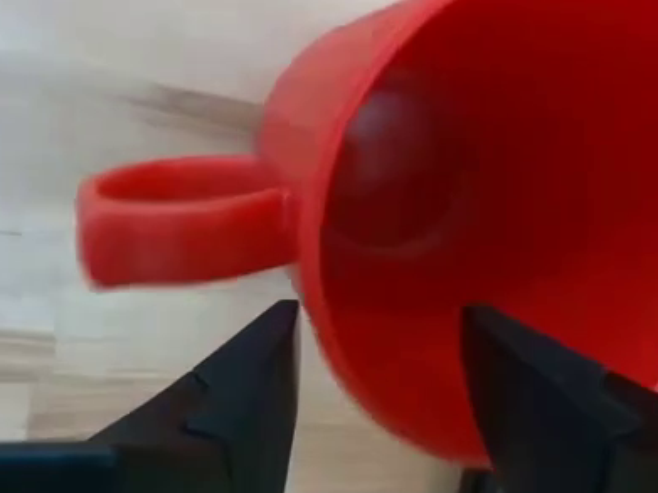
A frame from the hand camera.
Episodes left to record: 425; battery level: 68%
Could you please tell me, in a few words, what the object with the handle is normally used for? Holding drinks such as coffee
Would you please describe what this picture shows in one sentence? A red mug lies tipped on a light wood-look surface, with the dark fingers of a gripper around its rim.
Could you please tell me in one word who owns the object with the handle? Unknown
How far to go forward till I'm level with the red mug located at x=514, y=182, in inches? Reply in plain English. To be level with the red mug located at x=514, y=182, the gripper must still advance 2.3 inches.
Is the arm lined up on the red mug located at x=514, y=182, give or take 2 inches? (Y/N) Y
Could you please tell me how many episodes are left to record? There are 425 episodes left to record.
